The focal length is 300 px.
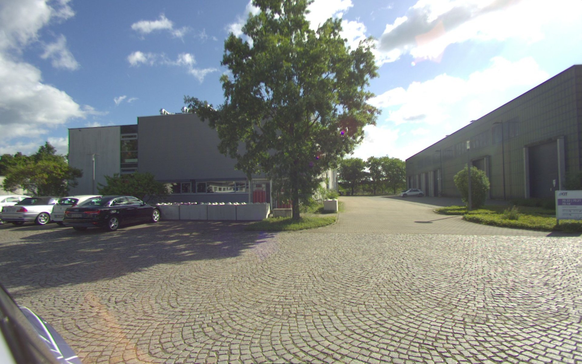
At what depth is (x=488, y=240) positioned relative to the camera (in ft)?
28.7

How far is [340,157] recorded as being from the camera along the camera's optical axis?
12108 millimetres

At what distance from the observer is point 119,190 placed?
22.3 meters

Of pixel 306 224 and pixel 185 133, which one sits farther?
pixel 185 133

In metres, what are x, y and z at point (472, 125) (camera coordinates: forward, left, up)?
(40.97, -25.23, 7.34)

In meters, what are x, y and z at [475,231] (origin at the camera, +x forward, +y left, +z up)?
(10.65, -6.65, -1.72)

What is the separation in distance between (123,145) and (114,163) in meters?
1.96

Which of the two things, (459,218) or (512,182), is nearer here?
(459,218)

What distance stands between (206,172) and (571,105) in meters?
29.9

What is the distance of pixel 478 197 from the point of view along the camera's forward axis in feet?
64.8

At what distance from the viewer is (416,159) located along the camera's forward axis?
242 feet

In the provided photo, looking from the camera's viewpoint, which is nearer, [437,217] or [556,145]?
[437,217]

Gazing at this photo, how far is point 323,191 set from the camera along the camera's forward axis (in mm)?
14217

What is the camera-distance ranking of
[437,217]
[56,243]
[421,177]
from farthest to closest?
[421,177]
[437,217]
[56,243]

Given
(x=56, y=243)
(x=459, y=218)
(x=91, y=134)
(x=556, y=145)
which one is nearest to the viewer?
(x=56, y=243)

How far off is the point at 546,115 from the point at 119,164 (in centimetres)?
3917

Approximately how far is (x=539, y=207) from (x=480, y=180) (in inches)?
157

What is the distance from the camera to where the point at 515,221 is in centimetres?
1158

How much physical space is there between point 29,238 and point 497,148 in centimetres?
4111

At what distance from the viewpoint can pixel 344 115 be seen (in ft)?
37.3

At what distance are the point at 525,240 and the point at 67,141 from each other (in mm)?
37203

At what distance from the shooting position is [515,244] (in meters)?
8.13

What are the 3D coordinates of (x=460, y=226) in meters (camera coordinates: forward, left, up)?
(11.97, -6.88, -1.74)
